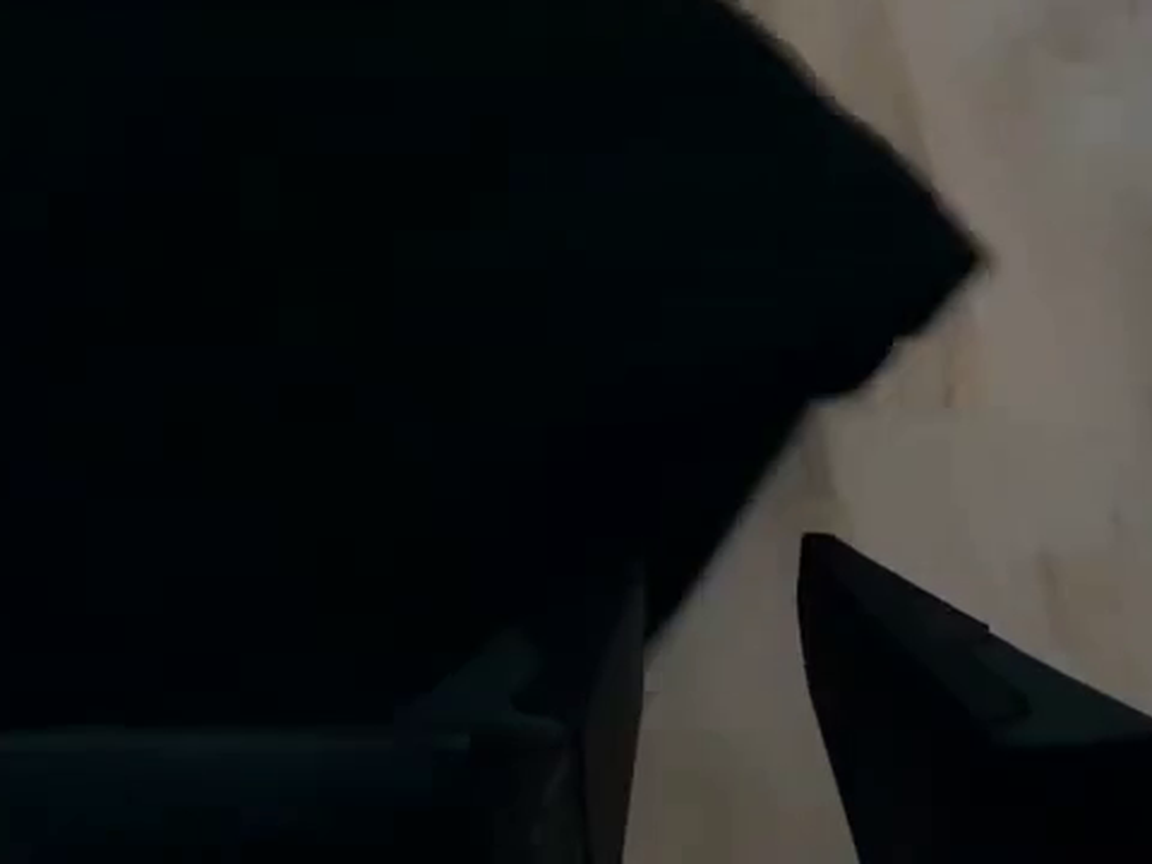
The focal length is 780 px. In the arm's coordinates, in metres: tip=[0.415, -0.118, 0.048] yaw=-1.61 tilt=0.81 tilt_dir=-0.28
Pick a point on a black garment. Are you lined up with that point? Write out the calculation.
Black garment: pixel (399, 284)
Where the gripper would land, going straight down: (671, 630)
Offset right in the picture ≈ -0.056 m
Offset up in the picture ≈ 0.062 m
Picture right, in the arm's axes = (cos(yaw), sin(yaw)) = (cos(-1.61), sin(-1.61)) = (-0.039, -0.999)
Picture up, in the arm's axes = (-sin(yaw), cos(yaw)) = (0.999, -0.039)
Move = offset right × picture right + offset up × picture up = -0.056 × (-0.039, -0.999) + 0.062 × (0.999, -0.039) = (0.064, 0.054) m
Target = tip + move = (0.415, -0.118) + (0.064, 0.054) = (0.479, -0.064) m
Length of the move = √(0.064² + 0.054²) = 0.084 m
Lined up (within 0.02 m)? 0.084 ≥ 0.02, so no
